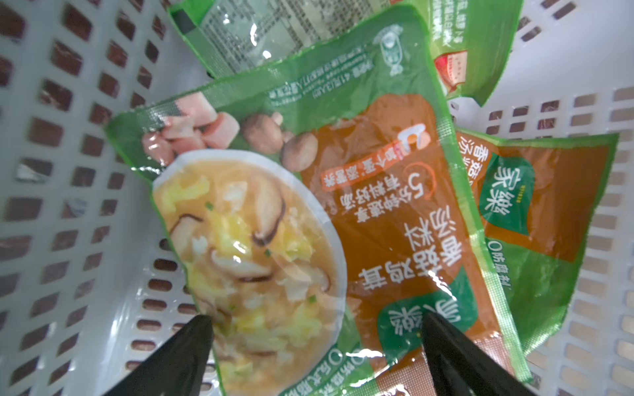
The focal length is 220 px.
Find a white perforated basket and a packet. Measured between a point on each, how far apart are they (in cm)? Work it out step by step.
White perforated basket: at (95, 301), depth: about 9.6 cm
Packet: at (322, 219), depth: about 8.7 cm
Offset across the image: about 10.4 cm
Depth offset = 9.6 - 8.7 = 0.9 cm
Total distance = sqrt(offset across the image^2 + depth offset^2) = sqrt(10.4^2 + 0.9^2) = 10.4 cm
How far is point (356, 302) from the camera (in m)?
0.091
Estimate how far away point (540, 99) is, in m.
0.140
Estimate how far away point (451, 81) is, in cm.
14.4
